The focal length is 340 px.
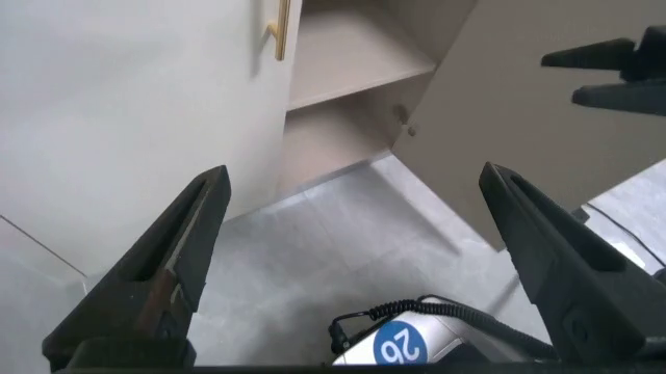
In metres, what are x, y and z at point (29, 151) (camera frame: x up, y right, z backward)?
(0.045, -0.343, -0.376)

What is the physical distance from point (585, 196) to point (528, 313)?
563mm

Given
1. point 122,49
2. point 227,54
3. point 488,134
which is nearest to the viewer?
point 122,49

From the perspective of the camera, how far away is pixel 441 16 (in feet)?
2.30

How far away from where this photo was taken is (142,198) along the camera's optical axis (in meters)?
0.56

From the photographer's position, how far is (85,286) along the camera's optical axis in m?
0.70

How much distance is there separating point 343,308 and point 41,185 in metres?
0.66

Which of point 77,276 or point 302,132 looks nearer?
point 77,276

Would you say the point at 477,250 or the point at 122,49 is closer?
the point at 122,49

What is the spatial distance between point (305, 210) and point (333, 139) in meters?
0.21

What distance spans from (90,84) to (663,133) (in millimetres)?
748

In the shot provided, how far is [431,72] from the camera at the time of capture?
0.77 m

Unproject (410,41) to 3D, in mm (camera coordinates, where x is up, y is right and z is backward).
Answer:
(348, 179, -781)

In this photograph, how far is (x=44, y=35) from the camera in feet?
0.96

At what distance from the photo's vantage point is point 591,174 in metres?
0.58

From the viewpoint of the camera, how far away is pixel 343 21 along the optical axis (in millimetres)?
764

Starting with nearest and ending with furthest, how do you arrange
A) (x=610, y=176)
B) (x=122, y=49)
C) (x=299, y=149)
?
1. (x=122, y=49)
2. (x=610, y=176)
3. (x=299, y=149)

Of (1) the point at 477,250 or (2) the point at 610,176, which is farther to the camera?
(1) the point at 477,250

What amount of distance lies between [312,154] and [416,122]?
281 mm

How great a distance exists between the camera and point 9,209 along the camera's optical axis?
16.92 inches

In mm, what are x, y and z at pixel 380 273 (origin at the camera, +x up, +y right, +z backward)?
(-227, 129, -926)

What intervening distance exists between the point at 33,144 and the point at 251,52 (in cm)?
26.7

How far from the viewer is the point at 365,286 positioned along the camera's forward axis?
0.90 meters
